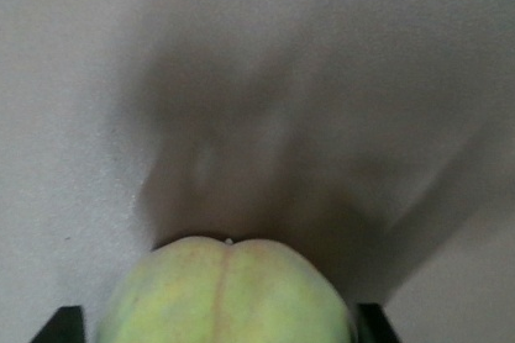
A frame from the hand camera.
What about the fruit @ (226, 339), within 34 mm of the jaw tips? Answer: No.
